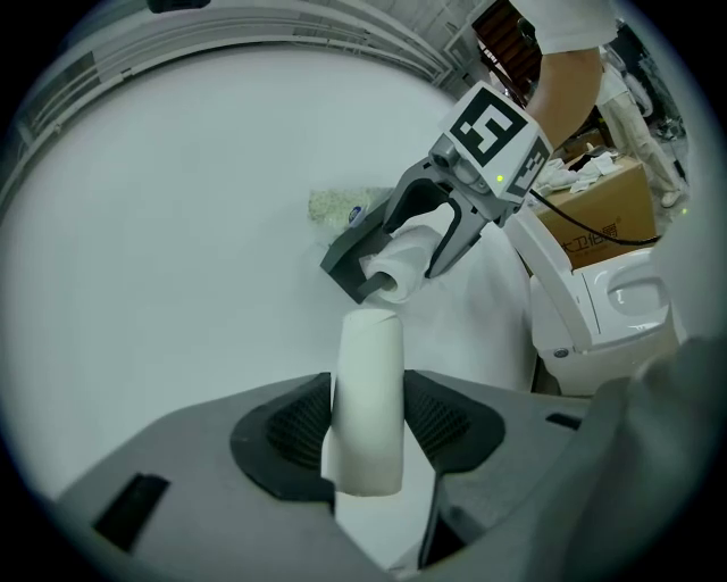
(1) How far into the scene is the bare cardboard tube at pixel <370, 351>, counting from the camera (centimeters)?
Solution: 9
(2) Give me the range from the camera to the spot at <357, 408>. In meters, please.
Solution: 0.07
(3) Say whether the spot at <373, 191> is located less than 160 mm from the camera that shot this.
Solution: No
